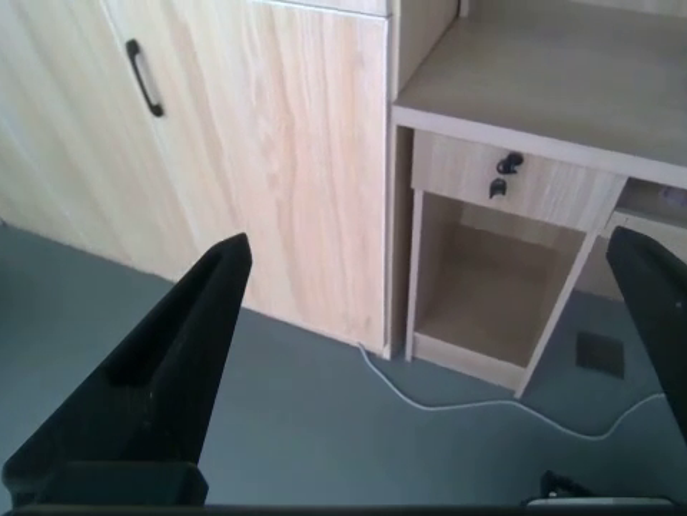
which nearer the point at x=637, y=80 or the point at x=279, y=437: point at x=637, y=80
larger camera distance the point at x=591, y=330 or the point at x=327, y=261: point at x=591, y=330
closer: the point at x=639, y=32 or the point at x=627, y=367: point at x=639, y=32
the point at x=161, y=185 depth estimate (centimetres): 95
